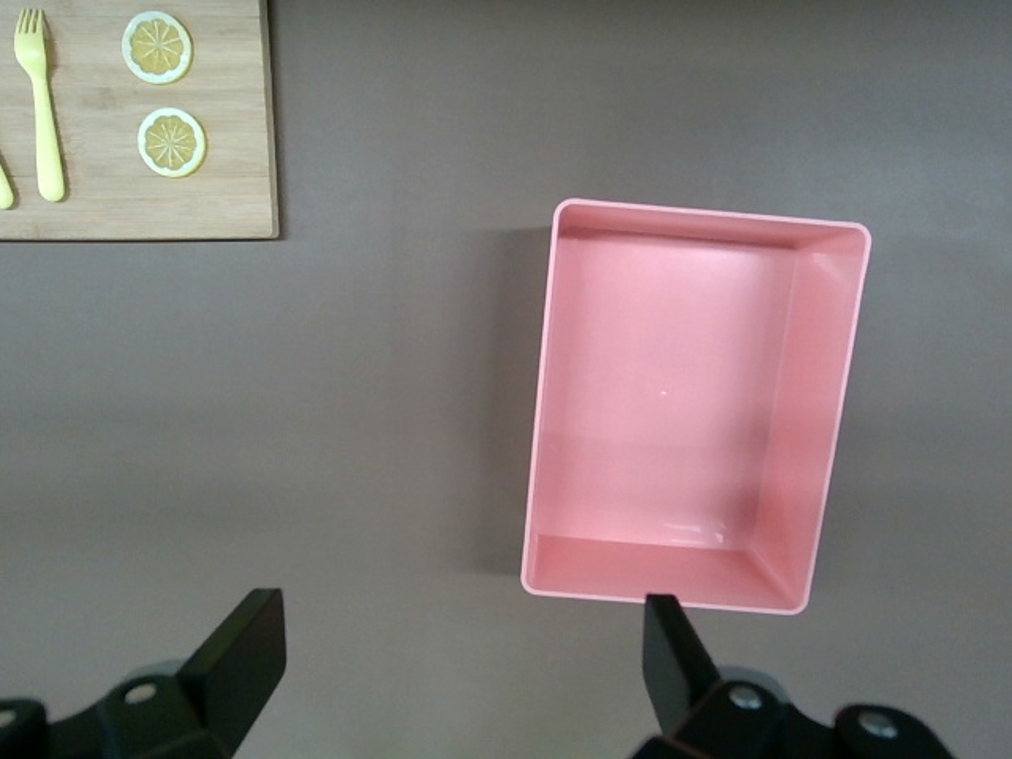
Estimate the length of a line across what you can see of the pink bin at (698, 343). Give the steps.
True size ≈ 25.8 cm
Edge pixels: (537, 394), (838, 421)
Size in pixels = √((838 − 537)² + (421 − 394)²) = 302 px
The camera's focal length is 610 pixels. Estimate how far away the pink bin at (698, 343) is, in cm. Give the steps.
Distance from the camera = focal length × true size ÷ size in pixels = 610 × 25.8 ÷ 302 = 52.1 cm
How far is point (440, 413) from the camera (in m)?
0.59
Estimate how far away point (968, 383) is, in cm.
57.8
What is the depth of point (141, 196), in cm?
54.8
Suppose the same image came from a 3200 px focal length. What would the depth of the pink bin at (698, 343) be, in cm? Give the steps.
Distance from the camera = focal length × true size ÷ size in pixels = 3200 × 25.8 ÷ 302 = 273.4 cm
